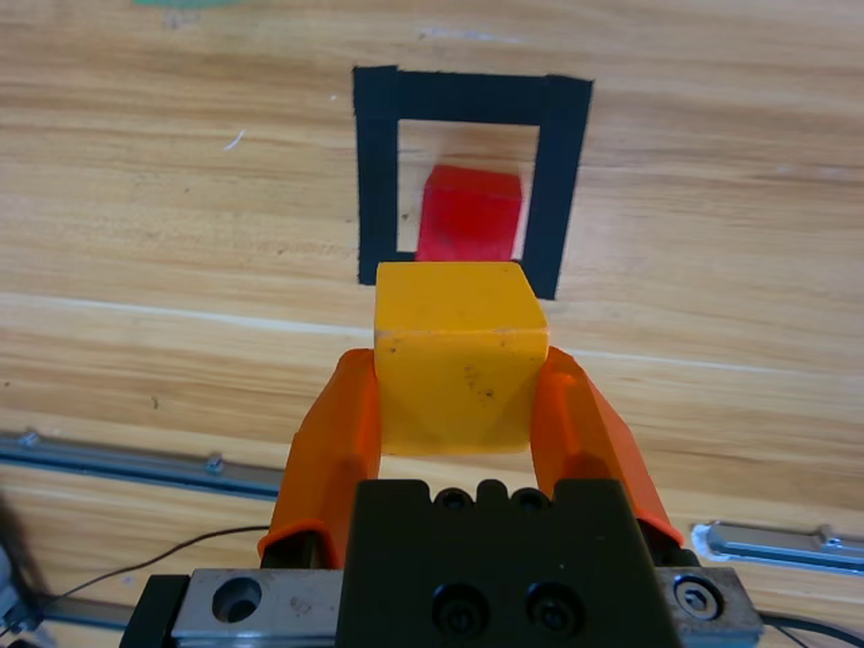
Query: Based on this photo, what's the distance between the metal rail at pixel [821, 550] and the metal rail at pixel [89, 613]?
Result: Best guess: 22.3 inches.
